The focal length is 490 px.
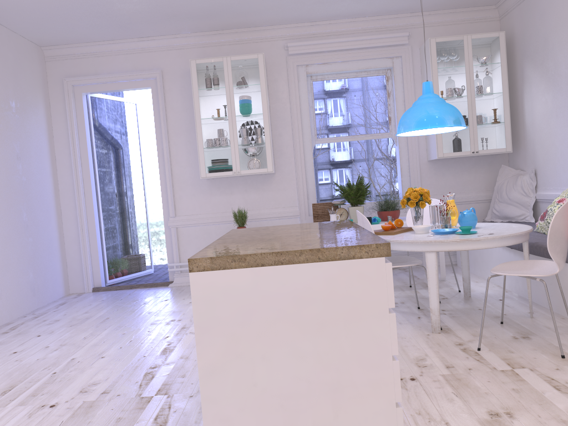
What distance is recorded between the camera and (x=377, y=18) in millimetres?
5656

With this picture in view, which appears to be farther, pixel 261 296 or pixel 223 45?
pixel 223 45

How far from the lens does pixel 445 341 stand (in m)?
3.10

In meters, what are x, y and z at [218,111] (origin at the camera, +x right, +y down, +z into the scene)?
(-0.72, -1.12, 5.41)

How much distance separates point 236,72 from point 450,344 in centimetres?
367

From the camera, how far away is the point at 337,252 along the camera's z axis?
1.58 metres

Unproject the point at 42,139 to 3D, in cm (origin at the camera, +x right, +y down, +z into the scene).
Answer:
(-275, -84, 561)

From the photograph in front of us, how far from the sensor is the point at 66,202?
19.3 ft

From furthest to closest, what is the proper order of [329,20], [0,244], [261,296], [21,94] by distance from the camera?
1. [329,20]
2. [21,94]
3. [0,244]
4. [261,296]

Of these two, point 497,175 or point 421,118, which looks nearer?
point 421,118

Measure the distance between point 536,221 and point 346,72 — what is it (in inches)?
106

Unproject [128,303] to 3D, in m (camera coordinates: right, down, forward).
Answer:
(-1.61, 0.94, 5.11)

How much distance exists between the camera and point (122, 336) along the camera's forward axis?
151 inches

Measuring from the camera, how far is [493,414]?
212 centimetres

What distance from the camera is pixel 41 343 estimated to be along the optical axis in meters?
3.84

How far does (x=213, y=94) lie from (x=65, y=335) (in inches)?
113

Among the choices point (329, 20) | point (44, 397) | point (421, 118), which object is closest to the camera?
point (44, 397)

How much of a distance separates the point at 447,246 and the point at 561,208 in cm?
71

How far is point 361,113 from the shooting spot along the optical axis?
5919 millimetres

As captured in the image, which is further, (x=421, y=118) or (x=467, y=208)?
(x=467, y=208)

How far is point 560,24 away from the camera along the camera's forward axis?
4475 mm

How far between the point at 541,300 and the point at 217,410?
303cm

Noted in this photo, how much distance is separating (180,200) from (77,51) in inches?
83.3
